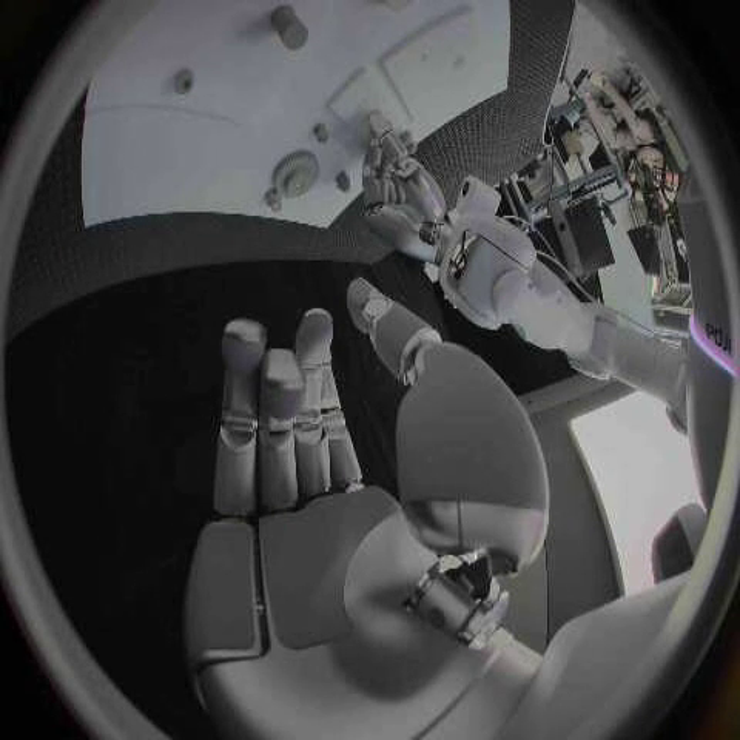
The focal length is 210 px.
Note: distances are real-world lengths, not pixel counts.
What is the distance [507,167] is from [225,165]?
660mm

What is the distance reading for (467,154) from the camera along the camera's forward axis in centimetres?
31.5

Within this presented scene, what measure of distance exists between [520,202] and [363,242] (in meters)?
0.969

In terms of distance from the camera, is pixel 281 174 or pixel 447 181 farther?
pixel 447 181

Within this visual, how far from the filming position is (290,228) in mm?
335

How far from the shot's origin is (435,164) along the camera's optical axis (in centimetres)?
32.4

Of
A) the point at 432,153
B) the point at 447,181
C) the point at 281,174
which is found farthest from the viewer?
the point at 447,181

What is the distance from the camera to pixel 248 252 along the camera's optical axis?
323 mm

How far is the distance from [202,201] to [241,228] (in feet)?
0.296

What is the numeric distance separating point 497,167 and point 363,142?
0.428 m

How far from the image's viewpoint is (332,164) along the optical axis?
0.236 m

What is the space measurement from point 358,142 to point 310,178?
7.7cm

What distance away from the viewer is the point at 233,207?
21.1 cm

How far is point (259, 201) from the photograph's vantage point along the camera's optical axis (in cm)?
23.1

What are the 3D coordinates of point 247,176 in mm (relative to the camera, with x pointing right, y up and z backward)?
(-139, 184, -183)

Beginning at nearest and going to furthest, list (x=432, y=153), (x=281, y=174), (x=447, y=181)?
1. (x=281, y=174)
2. (x=432, y=153)
3. (x=447, y=181)

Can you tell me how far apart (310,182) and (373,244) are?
1.318ft

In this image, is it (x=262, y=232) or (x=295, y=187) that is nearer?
(x=295, y=187)

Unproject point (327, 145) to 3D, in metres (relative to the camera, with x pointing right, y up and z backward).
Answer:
(-0.046, 0.226, -0.201)

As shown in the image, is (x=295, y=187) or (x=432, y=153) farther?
(x=432, y=153)

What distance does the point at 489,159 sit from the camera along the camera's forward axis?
344mm

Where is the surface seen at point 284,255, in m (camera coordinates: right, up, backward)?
(-0.171, 0.198, -0.403)

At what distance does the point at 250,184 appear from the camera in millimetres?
196
